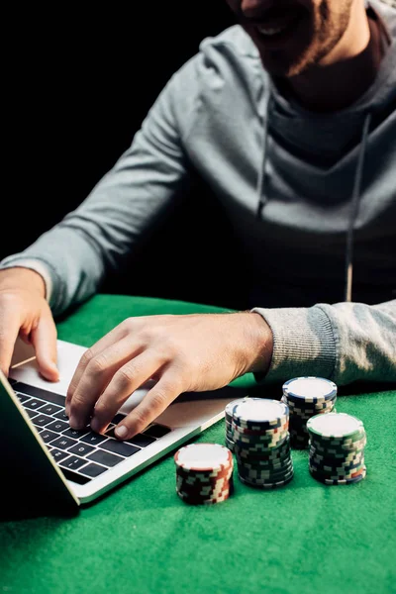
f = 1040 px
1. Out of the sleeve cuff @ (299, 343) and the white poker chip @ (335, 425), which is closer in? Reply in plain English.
The white poker chip is closest.
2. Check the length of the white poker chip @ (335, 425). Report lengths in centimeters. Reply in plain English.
Somewhere around 3.9 cm.
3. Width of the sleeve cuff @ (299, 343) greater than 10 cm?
no
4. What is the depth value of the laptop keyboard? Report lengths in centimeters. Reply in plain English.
The laptop keyboard sits about 75.5 cm away.
